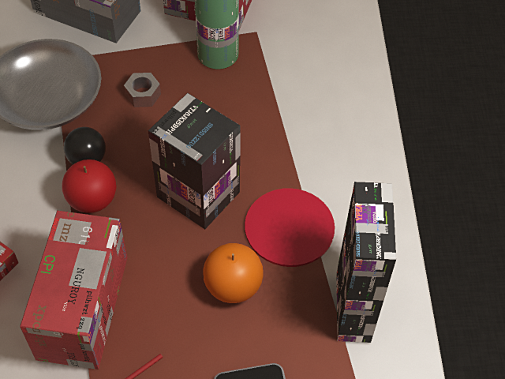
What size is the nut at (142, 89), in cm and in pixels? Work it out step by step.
True size ≈ 4.3 cm
Edges: (125, 91), (160, 88)
Apparent size = √((160 - 125)² + (91 - 88)²) = 35 px
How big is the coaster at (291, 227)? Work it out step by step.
True size ≈ 10.1 cm
Edges: (245, 227), (334, 227)
Apparent size = 334 - 245 = 89 px
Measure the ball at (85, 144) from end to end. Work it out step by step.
True size ≈ 4.6 cm
Edges: (64, 146), (104, 143)
Apparent size = √((104 - 64)² + (146 - 143)²) = 40 px
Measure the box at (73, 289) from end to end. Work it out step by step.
True size ≈ 15.4 cm
Edges: (55, 362), (93, 216)
Apparent size = √((93 - 55)² + (362 - 216)²) = 151 px
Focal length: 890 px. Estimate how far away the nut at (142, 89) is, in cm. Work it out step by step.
Depth = focal length × true size / apparent size = 890 × 4.3 / 35 = 109.3 cm
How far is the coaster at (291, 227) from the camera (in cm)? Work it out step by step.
Depth = focal length × true size / apparent size = 890 × 10.1 / 89 = 101.0 cm
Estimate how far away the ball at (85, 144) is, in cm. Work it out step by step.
Depth = focal length × true size / apparent size = 890 × 4.6 / 40 = 102.3 cm
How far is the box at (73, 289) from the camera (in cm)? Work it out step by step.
Depth = focal length × true size / apparent size = 890 × 15.4 / 151 = 90.8 cm
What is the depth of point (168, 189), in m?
1.00
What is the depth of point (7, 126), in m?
1.09
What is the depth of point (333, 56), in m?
1.17
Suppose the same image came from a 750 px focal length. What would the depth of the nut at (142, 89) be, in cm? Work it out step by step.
Depth = focal length × true size / apparent size = 750 × 4.3 / 35 = 92.1 cm
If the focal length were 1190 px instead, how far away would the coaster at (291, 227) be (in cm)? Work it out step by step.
Depth = focal length × true size / apparent size = 1190 × 10.1 / 89 = 135.0 cm
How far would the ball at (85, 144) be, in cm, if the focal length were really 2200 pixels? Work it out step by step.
Depth = focal length × true size / apparent size = 2200 × 4.6 / 40 = 253.0 cm
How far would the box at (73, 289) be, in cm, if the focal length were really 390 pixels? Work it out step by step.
Depth = focal length × true size / apparent size = 390 × 15.4 / 151 = 39.8 cm
